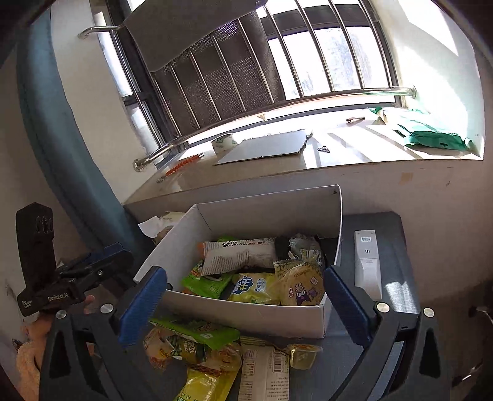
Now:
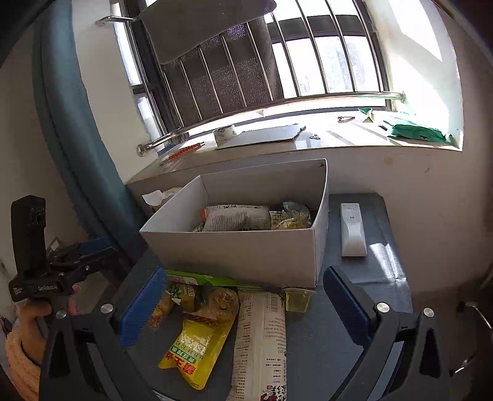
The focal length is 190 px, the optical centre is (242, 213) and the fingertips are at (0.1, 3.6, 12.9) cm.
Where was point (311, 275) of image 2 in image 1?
[319, 331]
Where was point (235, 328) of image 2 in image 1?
[238, 382]
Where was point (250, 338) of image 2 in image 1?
[253, 397]
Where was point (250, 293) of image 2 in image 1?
[253, 347]
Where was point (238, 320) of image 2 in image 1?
[241, 376]
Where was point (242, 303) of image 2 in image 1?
[245, 359]
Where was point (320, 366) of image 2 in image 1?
out of view
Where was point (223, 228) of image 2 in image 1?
[223, 269]
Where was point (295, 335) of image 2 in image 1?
[299, 391]
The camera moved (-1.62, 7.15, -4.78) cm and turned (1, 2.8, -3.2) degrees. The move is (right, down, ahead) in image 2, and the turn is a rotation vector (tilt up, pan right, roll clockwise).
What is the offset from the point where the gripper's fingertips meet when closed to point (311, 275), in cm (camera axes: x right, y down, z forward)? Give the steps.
In image 1: (319, 331)
Lens distortion: too large to triangulate
Estimated depth ≈ 23.6 cm
Right of the camera ≈ 9.4 cm
Down from the camera ≈ 8.4 cm
Offset = (right, down, depth) − fingertips = (9.4, 8.4, 23.6) − (0.1, 3.6, 12.9) = (9.3, 4.8, 10.7) cm
Would the fingertips close on that exact spot? no
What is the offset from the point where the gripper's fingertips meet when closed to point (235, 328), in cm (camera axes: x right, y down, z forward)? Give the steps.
In image 1: (238, 382)
Lens distortion: too large to triangulate
Estimated depth ≈ 23.7 cm
Right of the camera ≈ -1.1 cm
Down from the camera ≈ 16.4 cm
Offset = (right, down, depth) − fingertips = (-1.1, 16.4, 23.7) − (0.1, 3.6, 12.9) = (-1.2, 12.8, 10.8) cm
Would the fingertips close on that exact spot? no
